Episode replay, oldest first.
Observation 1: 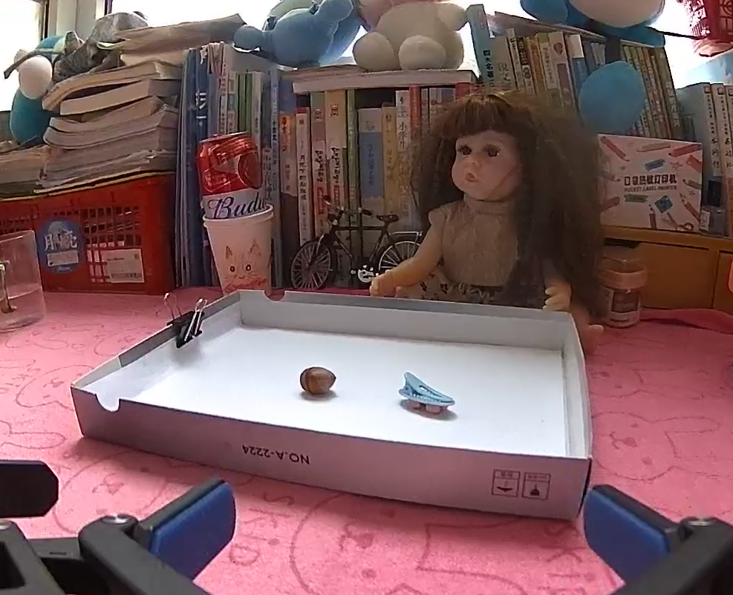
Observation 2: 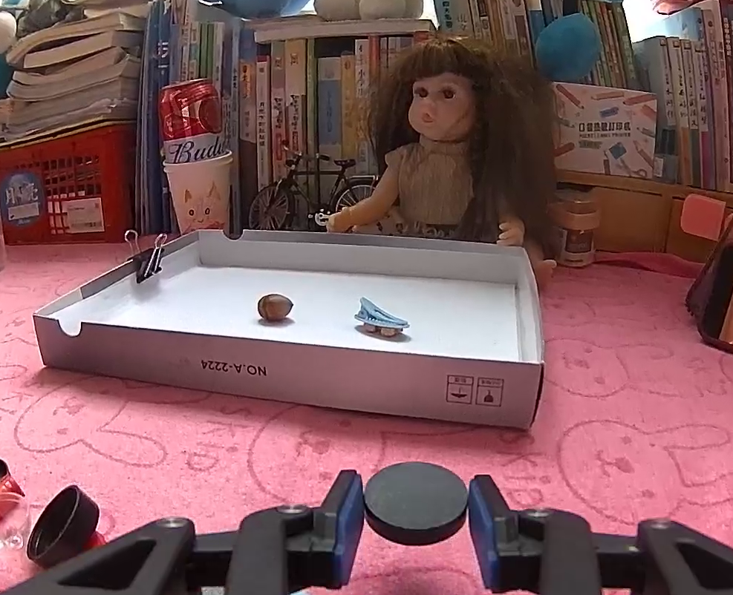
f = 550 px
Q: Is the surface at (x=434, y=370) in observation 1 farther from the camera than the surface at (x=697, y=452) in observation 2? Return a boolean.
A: True
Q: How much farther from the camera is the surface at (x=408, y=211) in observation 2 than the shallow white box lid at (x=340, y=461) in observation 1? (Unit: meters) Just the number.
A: 0.278
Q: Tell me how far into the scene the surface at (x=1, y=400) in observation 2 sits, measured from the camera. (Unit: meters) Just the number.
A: 0.274
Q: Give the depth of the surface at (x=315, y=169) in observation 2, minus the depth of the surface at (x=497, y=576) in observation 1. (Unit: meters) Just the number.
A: 0.426
